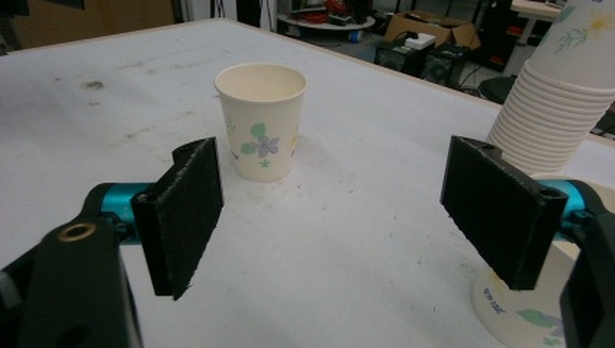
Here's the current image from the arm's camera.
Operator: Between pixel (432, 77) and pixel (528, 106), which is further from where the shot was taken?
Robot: pixel (432, 77)
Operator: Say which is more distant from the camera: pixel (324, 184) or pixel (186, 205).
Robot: pixel (324, 184)
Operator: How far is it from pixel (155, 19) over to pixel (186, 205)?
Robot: 205.8 centimeters
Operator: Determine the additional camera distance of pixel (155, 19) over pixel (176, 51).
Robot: 124.2 centimeters
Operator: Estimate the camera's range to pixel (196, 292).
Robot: 18.8 centimeters
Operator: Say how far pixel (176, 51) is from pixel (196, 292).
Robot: 44.5 centimeters
